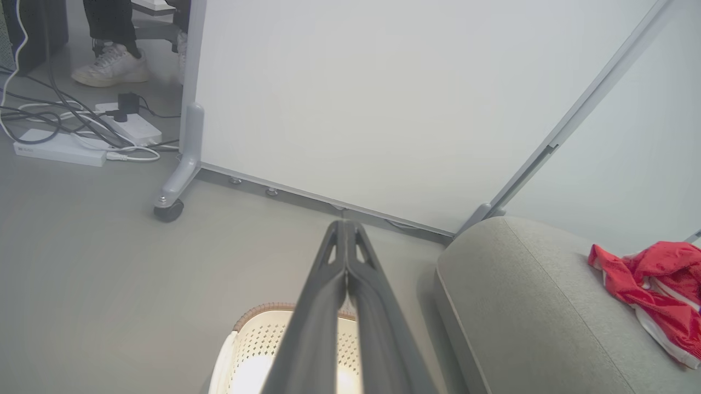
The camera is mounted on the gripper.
Distance between the grey seat at column 526, row 306 and the basket at column 247, row 339 please
Give it in millimetres.
Around 465 mm, point to point.
Which object, pixel column 288, row 175 or the grey seat at column 526, row 306, has more distance to the camera?
I'd go with pixel column 288, row 175.
Compare pixel column 522, row 175 with the basket at column 247, row 339: which one is closer to the camera?
The basket at column 247, row 339 is in front.
